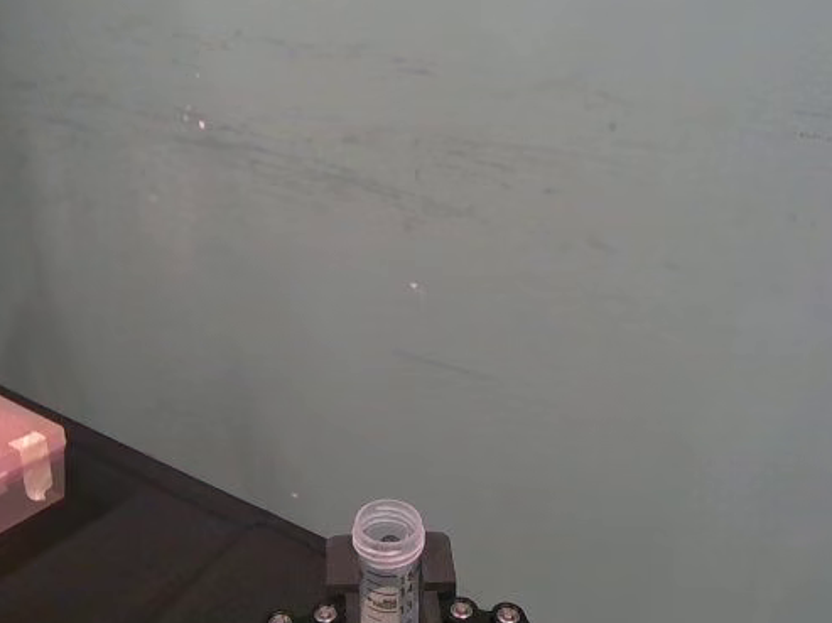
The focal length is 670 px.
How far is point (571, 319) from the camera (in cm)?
67.5
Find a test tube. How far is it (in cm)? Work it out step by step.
Pixel: (388, 530)
Edges: (360, 595), (417, 595)
Size in pixels = 417 − 360 = 57 px
Physical size ≈ 1.3 cm
Depth = focal length × physical size ÷ size in pixels = 670 × 1.3 ÷ 57 = 15.3 cm
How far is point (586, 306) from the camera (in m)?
0.66
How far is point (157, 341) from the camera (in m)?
0.96
